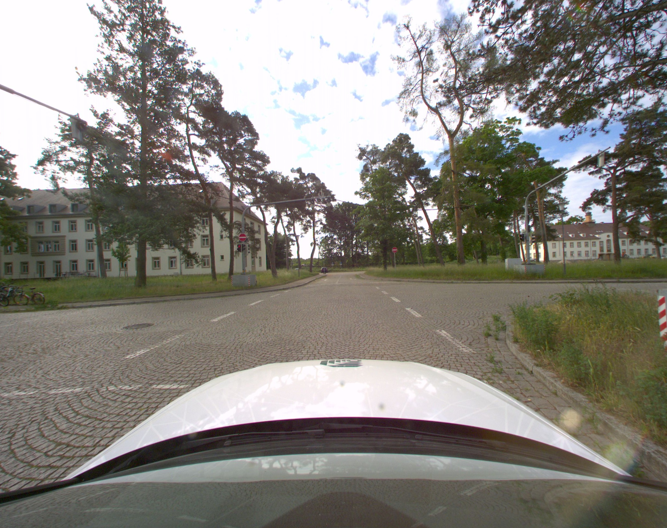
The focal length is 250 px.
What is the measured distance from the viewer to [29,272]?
45379 millimetres

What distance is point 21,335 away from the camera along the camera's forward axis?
7.37m

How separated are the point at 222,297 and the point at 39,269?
54.8 meters

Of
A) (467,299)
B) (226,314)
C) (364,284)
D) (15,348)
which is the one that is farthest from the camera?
(364,284)

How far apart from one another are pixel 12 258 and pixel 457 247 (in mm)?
72315

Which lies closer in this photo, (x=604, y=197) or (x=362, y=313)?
(x=362, y=313)

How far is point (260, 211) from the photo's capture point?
86.5ft

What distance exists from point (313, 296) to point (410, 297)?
4693 millimetres

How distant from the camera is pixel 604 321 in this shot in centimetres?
401

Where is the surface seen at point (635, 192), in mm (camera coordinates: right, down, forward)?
(27319, -6377, 22401)

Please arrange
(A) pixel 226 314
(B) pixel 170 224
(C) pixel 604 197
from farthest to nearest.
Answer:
(C) pixel 604 197, (B) pixel 170 224, (A) pixel 226 314

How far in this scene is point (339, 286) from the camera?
1863 cm

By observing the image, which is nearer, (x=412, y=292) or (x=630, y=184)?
(x=412, y=292)

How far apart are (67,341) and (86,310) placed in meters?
6.77

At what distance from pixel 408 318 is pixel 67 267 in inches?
2437

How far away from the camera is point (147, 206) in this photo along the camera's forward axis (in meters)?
17.3

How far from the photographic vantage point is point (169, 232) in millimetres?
16057

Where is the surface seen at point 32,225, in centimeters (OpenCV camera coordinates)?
(-5310, -670, 4551)

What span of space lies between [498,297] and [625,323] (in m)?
7.35

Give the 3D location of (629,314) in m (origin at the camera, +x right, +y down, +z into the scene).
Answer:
(4.42, 0.74, 3.70)

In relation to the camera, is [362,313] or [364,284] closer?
[362,313]

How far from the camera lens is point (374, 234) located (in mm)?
29868

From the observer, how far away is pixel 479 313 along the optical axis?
291 inches
